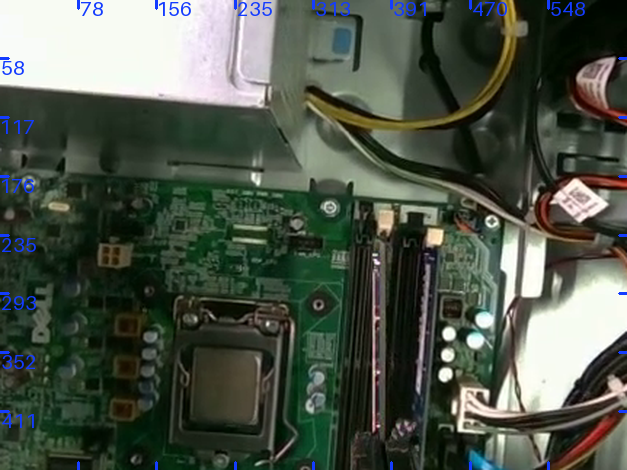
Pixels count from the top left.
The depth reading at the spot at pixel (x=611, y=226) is 7 inches.
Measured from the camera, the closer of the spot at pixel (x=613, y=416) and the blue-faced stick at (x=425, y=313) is the spot at pixel (x=613, y=416).
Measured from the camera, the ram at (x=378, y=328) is 10 inches away.
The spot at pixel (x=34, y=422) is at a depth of 10 inches.
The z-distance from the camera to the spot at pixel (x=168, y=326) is 10 inches.
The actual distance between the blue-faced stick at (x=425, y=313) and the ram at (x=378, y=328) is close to 1 inch.
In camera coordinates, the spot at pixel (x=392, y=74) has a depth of 10 inches.
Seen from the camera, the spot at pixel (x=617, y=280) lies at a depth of 11 inches.
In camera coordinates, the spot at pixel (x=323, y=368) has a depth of 10 inches.
